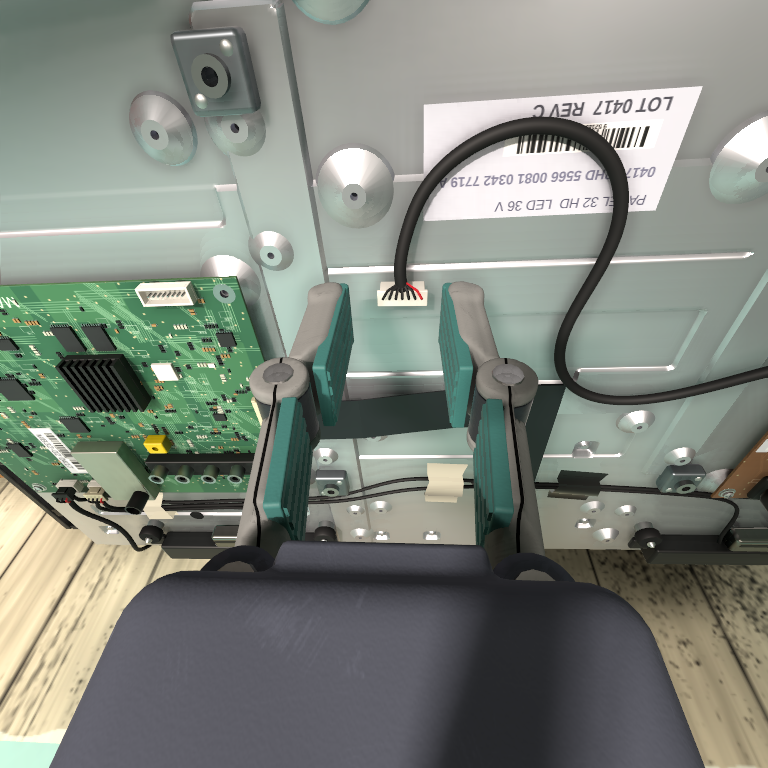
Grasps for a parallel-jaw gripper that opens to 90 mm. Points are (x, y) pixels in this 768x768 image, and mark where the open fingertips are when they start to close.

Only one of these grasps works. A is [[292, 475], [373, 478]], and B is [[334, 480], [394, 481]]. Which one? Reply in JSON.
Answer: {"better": "A", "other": "finger_hits_object"}

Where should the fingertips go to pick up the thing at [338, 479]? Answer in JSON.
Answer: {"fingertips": [[300, 478], [366, 479]]}

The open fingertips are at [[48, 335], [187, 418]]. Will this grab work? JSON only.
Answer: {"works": false, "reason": "slips"}

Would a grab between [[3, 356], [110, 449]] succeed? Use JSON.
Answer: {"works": false, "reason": "misses"}

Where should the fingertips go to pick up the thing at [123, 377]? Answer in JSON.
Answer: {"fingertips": [[59, 381], [159, 379]]}

